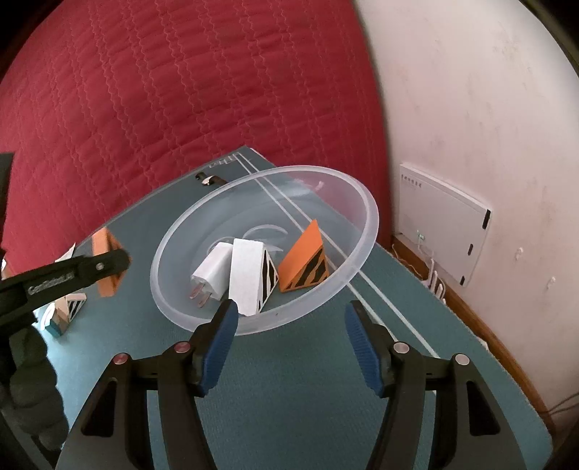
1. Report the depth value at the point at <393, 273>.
Depth: 6.4 inches.
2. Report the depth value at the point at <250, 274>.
Depth: 6.5 inches.
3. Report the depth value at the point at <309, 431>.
Depth: 3.8 inches.
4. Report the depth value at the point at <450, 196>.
Depth: 22.3 inches.
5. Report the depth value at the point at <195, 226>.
Depth: 10.2 inches.
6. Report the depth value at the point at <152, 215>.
Depth: 15.4 inches.
